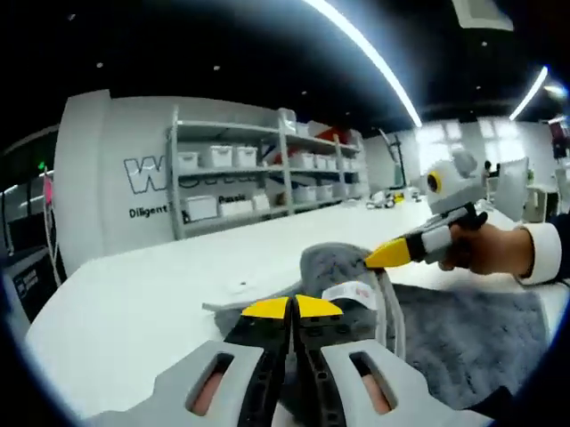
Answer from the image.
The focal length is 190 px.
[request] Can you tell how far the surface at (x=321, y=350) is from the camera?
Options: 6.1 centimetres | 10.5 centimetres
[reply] 6.1 centimetres
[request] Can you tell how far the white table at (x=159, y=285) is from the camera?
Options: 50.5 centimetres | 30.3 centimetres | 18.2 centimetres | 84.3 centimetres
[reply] 30.3 centimetres
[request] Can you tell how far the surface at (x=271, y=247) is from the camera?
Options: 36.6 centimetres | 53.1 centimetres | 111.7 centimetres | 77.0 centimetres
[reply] 53.1 centimetres
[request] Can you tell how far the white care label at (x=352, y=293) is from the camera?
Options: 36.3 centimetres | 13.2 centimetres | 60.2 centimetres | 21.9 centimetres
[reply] 13.2 centimetres
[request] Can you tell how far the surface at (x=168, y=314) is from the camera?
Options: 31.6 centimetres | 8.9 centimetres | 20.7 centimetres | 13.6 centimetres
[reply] 20.7 centimetres
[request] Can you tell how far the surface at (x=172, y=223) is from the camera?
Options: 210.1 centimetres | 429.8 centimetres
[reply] 210.1 centimetres
